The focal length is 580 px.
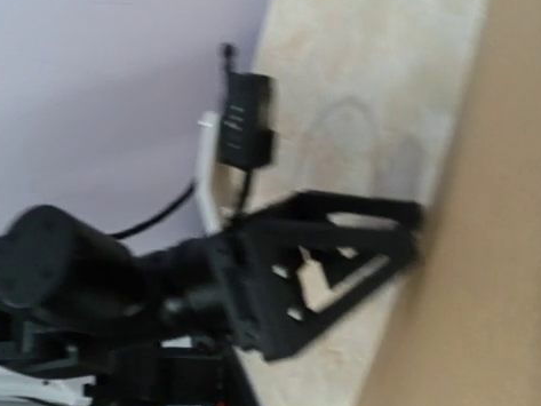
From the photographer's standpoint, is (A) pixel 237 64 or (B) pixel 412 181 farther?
(A) pixel 237 64

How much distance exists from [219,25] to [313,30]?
0.176m

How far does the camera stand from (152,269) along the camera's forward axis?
0.340 m

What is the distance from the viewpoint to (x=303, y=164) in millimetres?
506

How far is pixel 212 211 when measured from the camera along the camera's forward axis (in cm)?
31.7

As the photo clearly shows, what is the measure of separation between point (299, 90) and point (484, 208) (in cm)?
26.5

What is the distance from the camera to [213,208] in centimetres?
31.7

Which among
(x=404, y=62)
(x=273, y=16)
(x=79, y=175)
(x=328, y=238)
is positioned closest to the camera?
(x=328, y=238)

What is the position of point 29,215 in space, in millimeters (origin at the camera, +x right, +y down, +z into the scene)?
(-130, 7, 299)

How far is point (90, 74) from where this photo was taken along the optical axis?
0.636m

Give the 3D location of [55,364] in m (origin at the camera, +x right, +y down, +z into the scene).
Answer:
(-0.136, 0.103, 0.351)

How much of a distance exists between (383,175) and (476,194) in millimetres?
94

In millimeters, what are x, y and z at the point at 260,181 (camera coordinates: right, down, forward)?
(-10, -22, 589)

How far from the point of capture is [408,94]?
38.1 centimetres

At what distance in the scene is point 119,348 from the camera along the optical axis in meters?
0.355

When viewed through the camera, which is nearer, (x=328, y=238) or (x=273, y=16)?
(x=328, y=238)

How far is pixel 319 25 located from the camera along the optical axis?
0.508 meters

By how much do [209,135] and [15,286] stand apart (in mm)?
131

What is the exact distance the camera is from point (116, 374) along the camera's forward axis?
1.715 feet

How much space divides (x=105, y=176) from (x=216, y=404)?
0.306m

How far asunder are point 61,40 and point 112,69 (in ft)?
0.220

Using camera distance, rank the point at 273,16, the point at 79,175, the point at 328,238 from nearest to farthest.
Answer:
1. the point at 328,238
2. the point at 273,16
3. the point at 79,175

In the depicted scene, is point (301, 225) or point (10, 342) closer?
point (301, 225)
